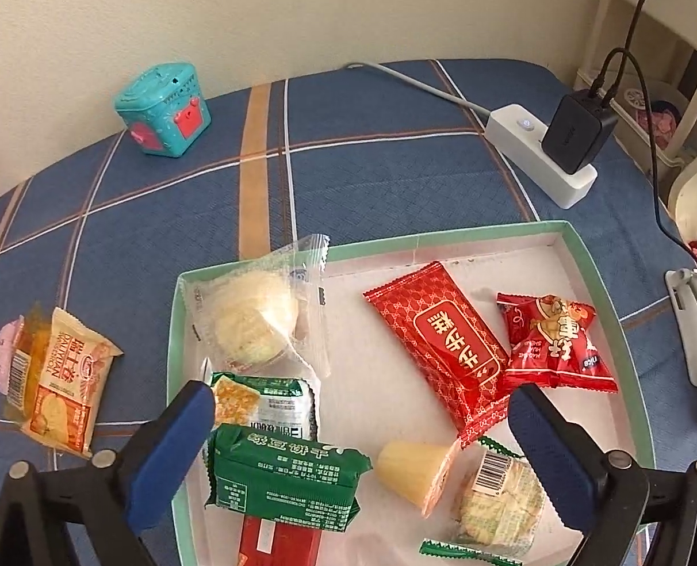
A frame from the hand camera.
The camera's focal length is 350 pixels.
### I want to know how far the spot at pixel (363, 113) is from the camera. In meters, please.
0.340 m

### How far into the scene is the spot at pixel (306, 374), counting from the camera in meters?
0.192 m

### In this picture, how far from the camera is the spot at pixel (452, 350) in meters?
0.208 m

